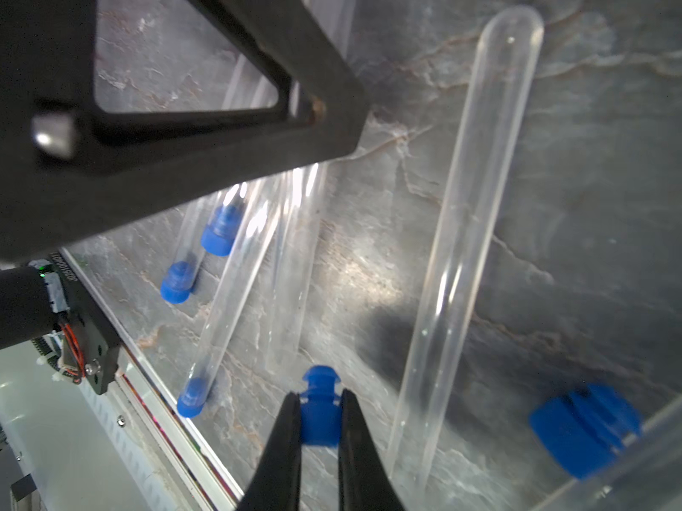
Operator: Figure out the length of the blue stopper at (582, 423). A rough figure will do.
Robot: Around 2 cm
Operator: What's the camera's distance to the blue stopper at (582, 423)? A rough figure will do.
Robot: Around 7 cm
